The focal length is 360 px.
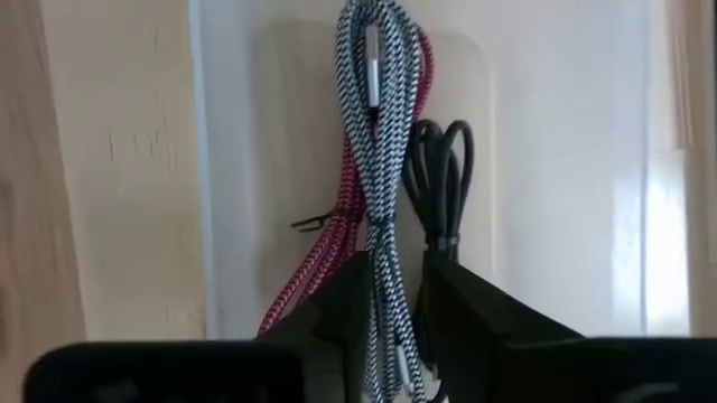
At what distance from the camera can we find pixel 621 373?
0.117 ft

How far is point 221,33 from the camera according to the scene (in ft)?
0.393

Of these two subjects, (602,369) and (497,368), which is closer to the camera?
(602,369)

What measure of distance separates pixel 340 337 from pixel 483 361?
2.6 cm

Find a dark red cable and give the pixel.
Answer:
[334,252]

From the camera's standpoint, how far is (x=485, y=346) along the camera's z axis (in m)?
0.063

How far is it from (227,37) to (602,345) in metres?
0.129

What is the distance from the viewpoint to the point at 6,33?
0.108m

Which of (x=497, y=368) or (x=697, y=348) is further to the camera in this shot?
(x=497, y=368)

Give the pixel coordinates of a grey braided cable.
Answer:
(375,133)

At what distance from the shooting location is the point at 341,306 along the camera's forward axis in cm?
7.1

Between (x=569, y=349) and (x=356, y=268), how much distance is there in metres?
0.055

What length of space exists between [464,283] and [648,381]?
4.5 centimetres

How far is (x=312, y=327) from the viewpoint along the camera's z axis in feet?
0.200

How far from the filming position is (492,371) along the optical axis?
6.0cm

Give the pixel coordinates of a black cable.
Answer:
[444, 178]

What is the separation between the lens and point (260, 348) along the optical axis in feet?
0.113

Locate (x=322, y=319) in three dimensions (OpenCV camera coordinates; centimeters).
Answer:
(-0.8, 2.1, 6.4)

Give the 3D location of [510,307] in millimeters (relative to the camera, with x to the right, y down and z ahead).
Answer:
(27, 20, 69)
